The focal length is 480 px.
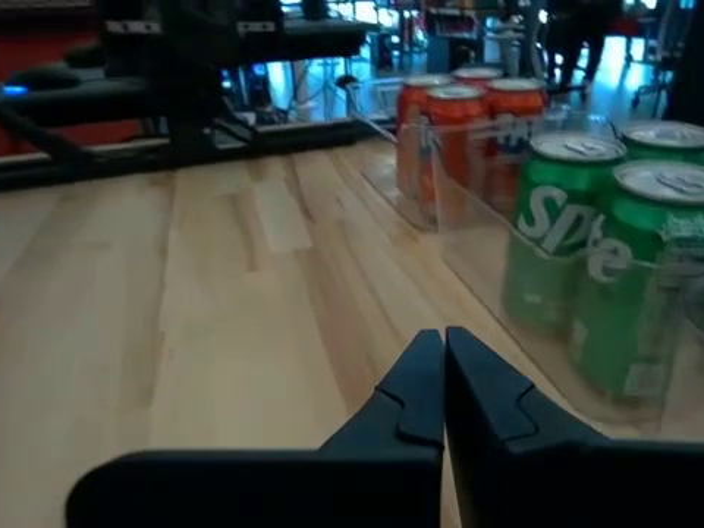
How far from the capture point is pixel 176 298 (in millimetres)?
389

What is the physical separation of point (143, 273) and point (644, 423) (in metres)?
0.39

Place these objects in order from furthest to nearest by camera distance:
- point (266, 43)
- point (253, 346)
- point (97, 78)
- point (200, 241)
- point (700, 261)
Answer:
point (97, 78)
point (266, 43)
point (200, 241)
point (253, 346)
point (700, 261)

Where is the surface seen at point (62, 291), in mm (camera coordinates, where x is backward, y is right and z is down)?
(-410, -240, 23)

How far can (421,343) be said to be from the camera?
9.6 centimetres

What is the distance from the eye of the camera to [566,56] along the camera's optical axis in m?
3.93

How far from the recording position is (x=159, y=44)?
1.577 ft

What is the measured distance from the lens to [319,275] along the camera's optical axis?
403mm

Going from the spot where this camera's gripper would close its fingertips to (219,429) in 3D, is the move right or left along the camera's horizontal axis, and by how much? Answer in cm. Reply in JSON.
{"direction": "left", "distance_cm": 9.1}

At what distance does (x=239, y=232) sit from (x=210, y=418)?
246 millimetres

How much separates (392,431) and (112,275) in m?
0.42

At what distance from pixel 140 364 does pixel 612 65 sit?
510.0 centimetres

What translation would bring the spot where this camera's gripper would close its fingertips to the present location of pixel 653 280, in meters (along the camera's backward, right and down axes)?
(-0.108, 0.125, -0.011)

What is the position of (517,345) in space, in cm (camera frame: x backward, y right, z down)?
(-31.0, 11.0, 5.4)

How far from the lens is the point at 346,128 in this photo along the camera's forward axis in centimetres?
76.2

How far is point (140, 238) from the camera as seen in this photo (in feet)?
1.60

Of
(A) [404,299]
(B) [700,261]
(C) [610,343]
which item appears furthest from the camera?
(A) [404,299]

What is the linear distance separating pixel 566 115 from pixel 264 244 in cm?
31.5

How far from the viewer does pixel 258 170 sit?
65.1 cm

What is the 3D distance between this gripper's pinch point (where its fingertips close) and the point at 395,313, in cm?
24.3

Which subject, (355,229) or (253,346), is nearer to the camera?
(253,346)

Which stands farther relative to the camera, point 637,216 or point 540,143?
point 540,143

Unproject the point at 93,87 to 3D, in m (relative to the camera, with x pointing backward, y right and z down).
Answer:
(-0.976, -0.513, -0.351)

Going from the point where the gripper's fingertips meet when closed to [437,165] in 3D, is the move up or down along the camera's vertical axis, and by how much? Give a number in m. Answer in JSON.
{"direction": "up", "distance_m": 0.098}

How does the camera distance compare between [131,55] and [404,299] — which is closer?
[404,299]

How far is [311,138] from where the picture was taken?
734 mm

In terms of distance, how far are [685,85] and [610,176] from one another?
1.63 metres
